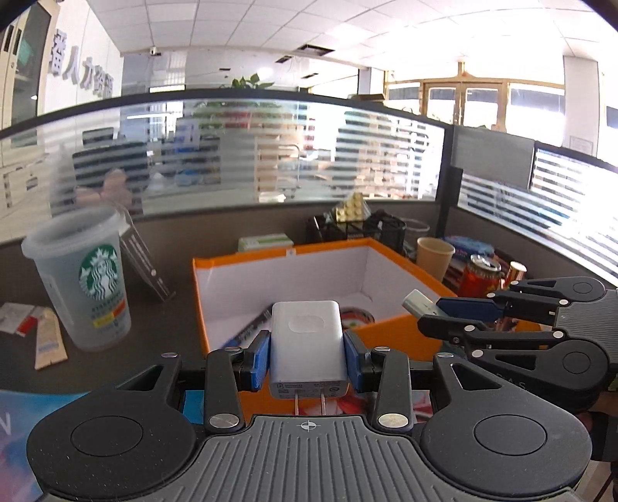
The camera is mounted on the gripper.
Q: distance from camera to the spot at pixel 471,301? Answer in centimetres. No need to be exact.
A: 20 centimetres.
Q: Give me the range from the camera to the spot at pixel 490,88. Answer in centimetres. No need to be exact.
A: 296 centimetres.
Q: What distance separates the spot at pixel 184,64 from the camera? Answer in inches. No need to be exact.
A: 139 inches.
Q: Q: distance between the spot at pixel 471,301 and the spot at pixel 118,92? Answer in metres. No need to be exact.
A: 4.81 metres.
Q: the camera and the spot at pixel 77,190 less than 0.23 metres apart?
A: Nope.
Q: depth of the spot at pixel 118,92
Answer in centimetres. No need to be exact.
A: 296 centimetres.
